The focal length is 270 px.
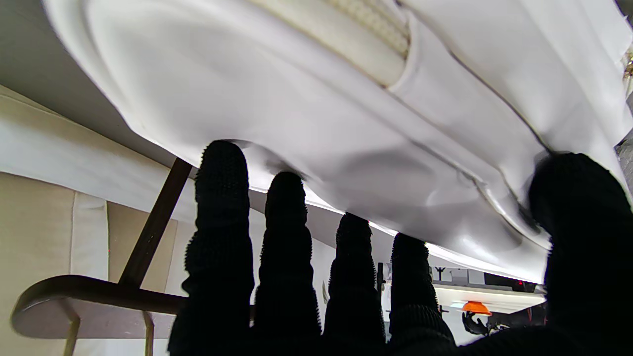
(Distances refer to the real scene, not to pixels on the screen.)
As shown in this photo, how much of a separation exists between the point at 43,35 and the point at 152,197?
0.880 feet

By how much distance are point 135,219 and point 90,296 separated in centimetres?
24.4

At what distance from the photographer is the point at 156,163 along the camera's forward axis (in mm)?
377

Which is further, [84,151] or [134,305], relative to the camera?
[84,151]

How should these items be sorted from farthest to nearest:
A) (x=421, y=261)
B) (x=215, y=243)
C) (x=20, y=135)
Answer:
(x=20, y=135), (x=421, y=261), (x=215, y=243)

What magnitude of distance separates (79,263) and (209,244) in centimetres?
35.1

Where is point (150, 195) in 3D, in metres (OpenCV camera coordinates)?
(-0.262, 0.029, 0.409)

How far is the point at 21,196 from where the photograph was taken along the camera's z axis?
0.285 m

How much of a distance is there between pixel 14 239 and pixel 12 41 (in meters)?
0.200

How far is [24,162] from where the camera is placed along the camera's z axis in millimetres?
288

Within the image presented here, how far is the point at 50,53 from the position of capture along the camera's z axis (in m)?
0.201

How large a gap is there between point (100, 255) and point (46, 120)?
0.166 metres

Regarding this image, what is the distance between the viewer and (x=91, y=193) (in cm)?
34.1

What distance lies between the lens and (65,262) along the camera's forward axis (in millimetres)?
298

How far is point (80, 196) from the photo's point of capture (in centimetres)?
33.0

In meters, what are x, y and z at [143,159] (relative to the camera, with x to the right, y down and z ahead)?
(-0.246, -0.022, 0.368)

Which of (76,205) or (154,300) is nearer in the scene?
(154,300)

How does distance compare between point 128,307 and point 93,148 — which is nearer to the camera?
point 128,307

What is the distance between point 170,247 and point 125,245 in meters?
0.067

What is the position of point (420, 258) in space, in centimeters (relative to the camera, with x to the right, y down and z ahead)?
(4.0, 3.4, 11.1)

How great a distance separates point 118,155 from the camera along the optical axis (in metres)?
0.352

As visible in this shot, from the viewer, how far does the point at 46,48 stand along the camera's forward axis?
19.7 cm

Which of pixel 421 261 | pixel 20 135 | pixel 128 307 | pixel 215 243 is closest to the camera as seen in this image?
pixel 215 243
